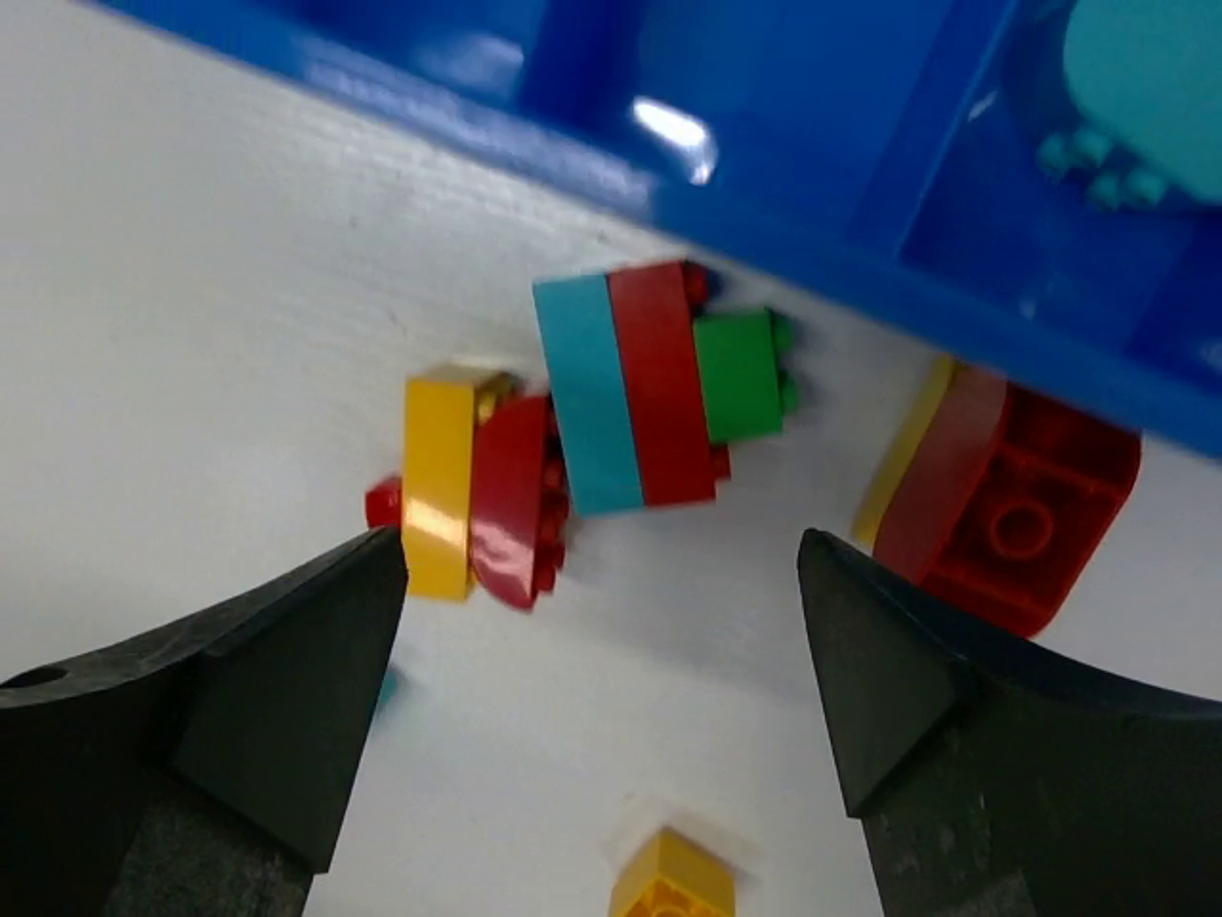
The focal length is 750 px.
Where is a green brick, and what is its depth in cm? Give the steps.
Pixel: (739, 344)
Edges: (740, 313), (758, 436)
Size in the image = √((758 - 740)² + (436 - 313)²) = 124 px
Real size ≈ 3.1 cm
Depth = focal length · real size / size in the image = 750 · 3.1 / 124 = 18.8 cm
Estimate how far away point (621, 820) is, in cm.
26.4
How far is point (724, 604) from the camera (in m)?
0.238
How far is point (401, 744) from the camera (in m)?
0.265
